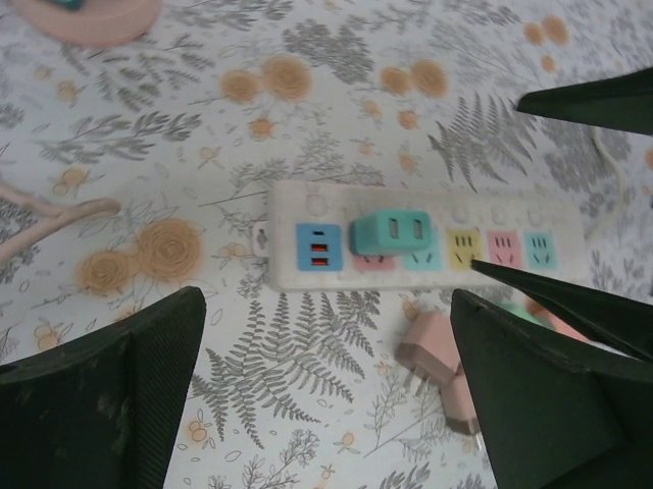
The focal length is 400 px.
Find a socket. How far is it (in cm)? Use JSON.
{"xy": [337, 199], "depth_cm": 29.5}
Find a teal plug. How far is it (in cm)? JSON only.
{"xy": [393, 232], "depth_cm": 25.2}
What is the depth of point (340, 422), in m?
0.294
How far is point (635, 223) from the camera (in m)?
0.455
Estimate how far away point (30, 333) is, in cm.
23.9
